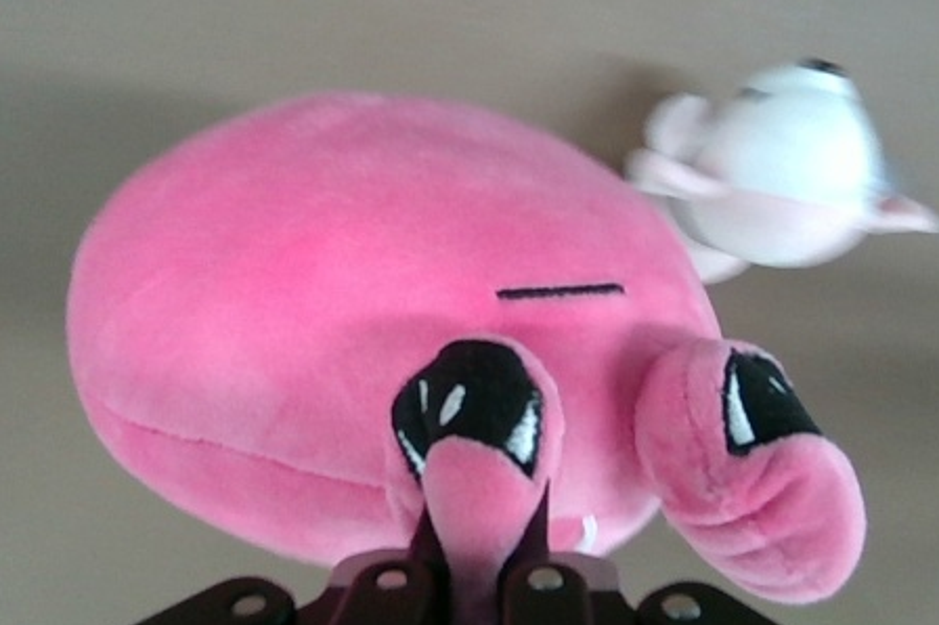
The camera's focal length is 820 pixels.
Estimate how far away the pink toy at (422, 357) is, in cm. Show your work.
Actual size ~ 18.6 cm
Opposite edges: (142, 168), (781, 600)
Size in pixels = sqrt((781 - 142)**2 + (600 - 168)**2) = 771 px
Depth = focal length * actual size / size in pixels = 820 * 18.6 / 771 = 19.8 cm
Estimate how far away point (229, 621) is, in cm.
10.7
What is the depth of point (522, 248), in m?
0.20
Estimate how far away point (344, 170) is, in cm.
19.7
